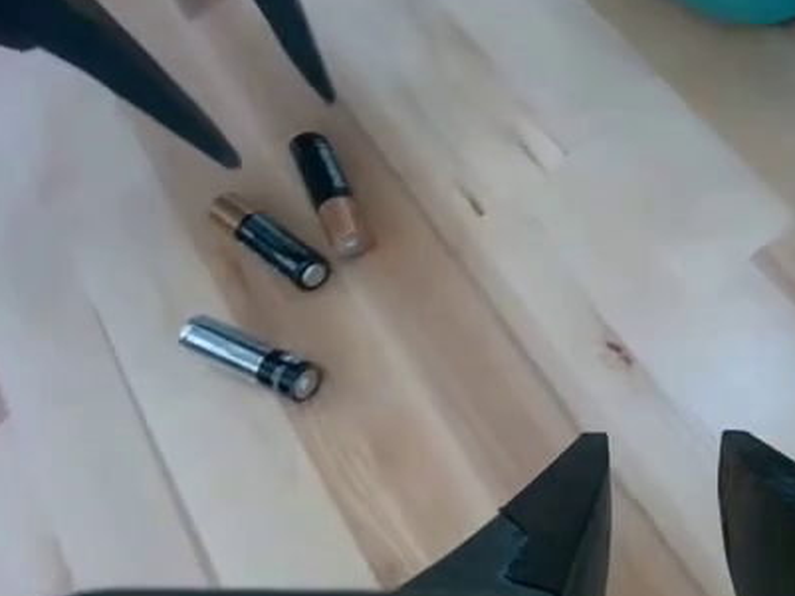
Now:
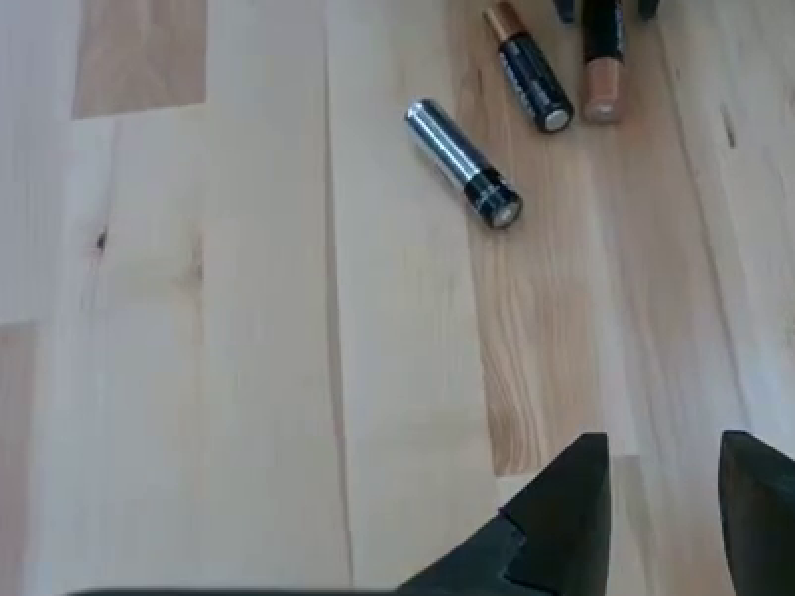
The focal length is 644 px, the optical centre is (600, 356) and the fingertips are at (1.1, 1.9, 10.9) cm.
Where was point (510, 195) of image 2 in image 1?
[299, 366]
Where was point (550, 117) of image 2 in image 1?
[306, 276]
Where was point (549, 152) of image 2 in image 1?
[322, 304]
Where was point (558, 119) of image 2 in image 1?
[315, 274]
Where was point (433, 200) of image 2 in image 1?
[245, 400]
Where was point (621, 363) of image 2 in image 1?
[468, 463]
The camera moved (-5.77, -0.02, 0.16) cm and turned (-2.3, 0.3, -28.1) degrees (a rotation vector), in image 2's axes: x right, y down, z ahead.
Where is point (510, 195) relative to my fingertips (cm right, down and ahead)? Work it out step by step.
Same point in image 1: (299, 366)
Lens distortion: small
Corrected for the turn = (299, 366) rotated by (2.3, -0.3, 28.1) degrees = (331, 196)
Parallax in x = 331 - 510 = -179 px
Pixels from centre = 331 - 600 = -269 px
Depth = (focal length * move right - pixels from centre * move ahead) / parallax = (644 * (-5.77) - (-269) * 0.16) / (-179) = (-3715.88 - (-43.04)) / (-179) = -3672.84 / (-179) = 20.5 cm
Right of the camera = (x - centre x) * depth / focal length = (510 - 600) * 20.5 / 644 = -2.9 cm
Down from the camera = (y - centre y) * depth / focal length = (195 - 356) * 20.5 / 644 = -5.1 cm
From the fingertips = (right, down, depth) - fingertips = (-2.9, -5.1, 20.5) - (1.1, 1.9, 10.9) = (-4.0, -7.0, 9.6) cm
Would closing now pinch that exact spot? no
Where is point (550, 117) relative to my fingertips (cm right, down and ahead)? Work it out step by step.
Same point in image 1: (306, 276)
Lens distortion: small
Corrected for the turn = (306, 276) rotated by (2.3, -0.3, 28.1) degrees = (379, 119)
Parallax in x = 379 - 550 = -171 px
Pixels from centre = 379 - 600 = -221 px
Depth = (focal length * move right - pixels from centre * move ahead) / parallax = (644 * (-5.77) - (-221) * 0.16) / (-171) = (-3715.88 - (-35.36)) / (-171) = -3680.52 / (-171) = 21.5 cm
Right of the camera = (x - centre x) * depth / focal length = (550 - 600) * 21.5 / 644 = -1.7 cm
Down from the camera = (y - centre y) * depth / focal length = (117 - 356) * 21.5 / 644 = -8.0 cm
From the fingertips = (right, down, depth) - fingertips = (-1.7, -8.0, 21.5) - (1.1, 1.9, 10.9) = (-2.8, -9.9, 10.6) cm
Would closing now pinch that exact spot? no
